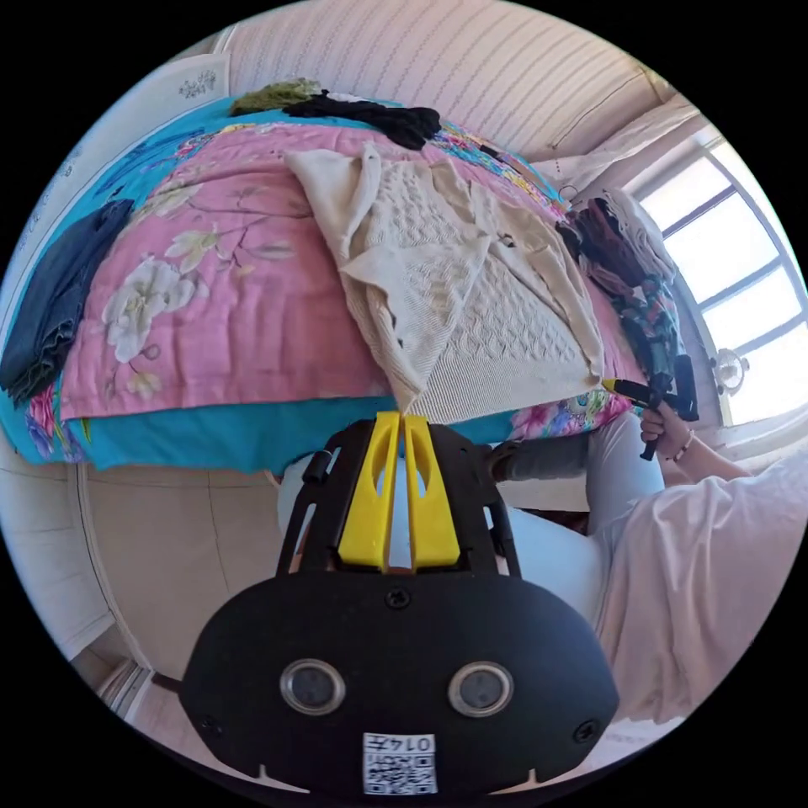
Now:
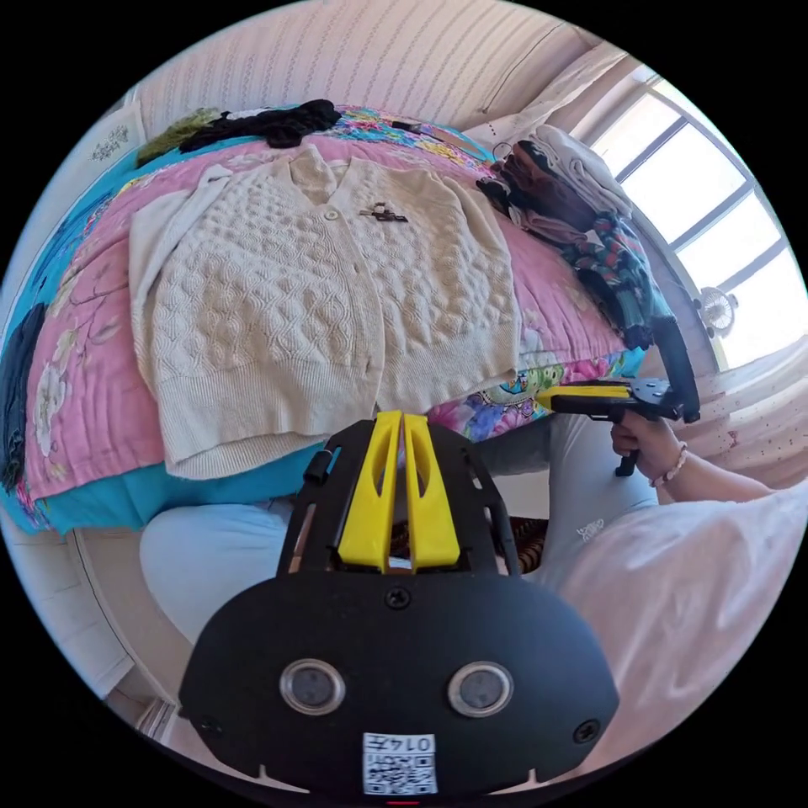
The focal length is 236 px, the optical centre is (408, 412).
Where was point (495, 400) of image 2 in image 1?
[571, 407]
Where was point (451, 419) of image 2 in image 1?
[545, 415]
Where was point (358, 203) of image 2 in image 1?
[491, 228]
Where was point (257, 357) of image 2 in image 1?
[464, 333]
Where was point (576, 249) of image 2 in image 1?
[623, 300]
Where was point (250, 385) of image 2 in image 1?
[455, 353]
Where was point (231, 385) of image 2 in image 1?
[441, 348]
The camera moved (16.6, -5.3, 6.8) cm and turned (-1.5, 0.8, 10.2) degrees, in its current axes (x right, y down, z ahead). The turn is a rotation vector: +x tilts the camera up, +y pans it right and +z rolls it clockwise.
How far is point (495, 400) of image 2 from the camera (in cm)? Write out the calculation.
Match in image 1: (571, 407)
Lens distortion: too large to triangulate
Estimated depth ~ 30.9 cm
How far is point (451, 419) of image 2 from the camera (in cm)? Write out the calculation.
Match in image 1: (545, 415)
Lens distortion: too large to triangulate
Estimated depth ~ 29.1 cm
